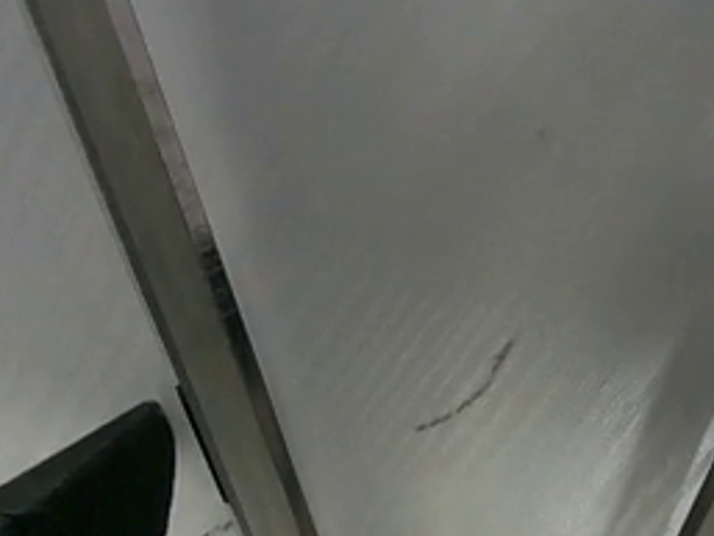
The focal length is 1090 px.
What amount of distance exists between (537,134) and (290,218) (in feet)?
0.108

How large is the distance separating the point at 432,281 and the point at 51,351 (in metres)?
0.053

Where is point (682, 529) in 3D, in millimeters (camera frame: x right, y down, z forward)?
(47, 38, 153)

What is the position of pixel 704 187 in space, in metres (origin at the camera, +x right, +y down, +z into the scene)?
(0.043, -0.010, 0.133)

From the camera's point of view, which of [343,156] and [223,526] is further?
[223,526]

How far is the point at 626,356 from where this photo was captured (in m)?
0.143

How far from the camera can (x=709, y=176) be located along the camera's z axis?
0.132 metres

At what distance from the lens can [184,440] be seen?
0.156 metres

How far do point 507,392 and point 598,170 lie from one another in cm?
3.4

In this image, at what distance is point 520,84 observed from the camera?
13.0cm

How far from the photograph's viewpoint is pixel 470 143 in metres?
0.134

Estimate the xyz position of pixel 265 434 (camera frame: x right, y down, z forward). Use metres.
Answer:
(-0.012, 0.023, 0.154)

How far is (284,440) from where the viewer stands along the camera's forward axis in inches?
6.08

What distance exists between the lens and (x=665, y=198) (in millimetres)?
134

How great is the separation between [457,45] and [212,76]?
1.16 inches

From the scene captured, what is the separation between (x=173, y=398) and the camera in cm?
15.4

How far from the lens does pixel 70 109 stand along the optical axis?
0.138 metres

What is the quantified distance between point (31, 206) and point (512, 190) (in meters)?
0.061

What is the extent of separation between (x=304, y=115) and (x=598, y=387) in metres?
0.053
